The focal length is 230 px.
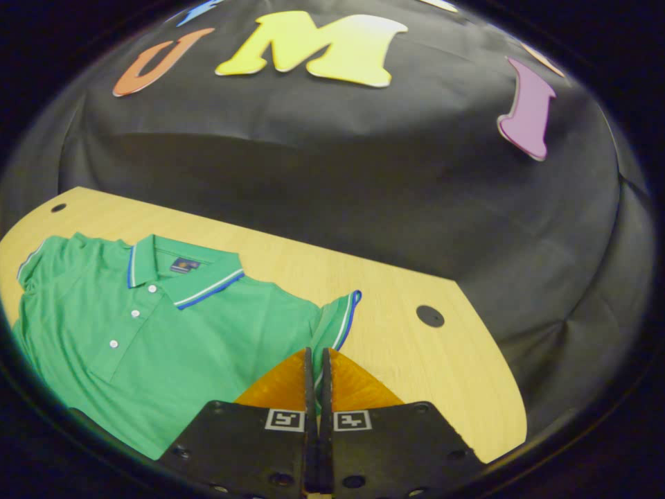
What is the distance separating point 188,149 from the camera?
319mm

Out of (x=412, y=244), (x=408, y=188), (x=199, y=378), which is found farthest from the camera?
(x=412, y=244)

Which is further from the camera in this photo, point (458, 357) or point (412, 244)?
point (412, 244)

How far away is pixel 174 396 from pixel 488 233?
21.78 inches

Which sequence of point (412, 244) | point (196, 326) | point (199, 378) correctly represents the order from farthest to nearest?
1. point (412, 244)
2. point (196, 326)
3. point (199, 378)

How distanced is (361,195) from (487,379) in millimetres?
405

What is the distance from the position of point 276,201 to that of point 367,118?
0.754 feet

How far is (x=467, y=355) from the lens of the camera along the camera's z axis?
25.5cm

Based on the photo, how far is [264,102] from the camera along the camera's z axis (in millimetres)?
284

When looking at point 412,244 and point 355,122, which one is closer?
point 355,122

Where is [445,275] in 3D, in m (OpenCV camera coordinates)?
(0.255, 0.064, 0.449)

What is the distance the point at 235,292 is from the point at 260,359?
0.102m

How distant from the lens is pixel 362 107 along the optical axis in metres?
0.284

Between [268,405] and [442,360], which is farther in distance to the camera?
[442,360]

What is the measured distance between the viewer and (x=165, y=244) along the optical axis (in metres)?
0.264

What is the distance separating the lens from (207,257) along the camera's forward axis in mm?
275

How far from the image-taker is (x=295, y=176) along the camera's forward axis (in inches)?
14.02

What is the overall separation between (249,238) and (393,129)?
0.325 meters

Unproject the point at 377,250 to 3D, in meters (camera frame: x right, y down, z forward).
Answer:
(0.090, 0.002, 0.433)

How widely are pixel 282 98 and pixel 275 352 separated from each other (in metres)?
0.413

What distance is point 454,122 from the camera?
269mm

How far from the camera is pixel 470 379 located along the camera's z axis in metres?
0.213

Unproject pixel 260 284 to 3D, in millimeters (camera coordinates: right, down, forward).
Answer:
(-93, 51, 270)
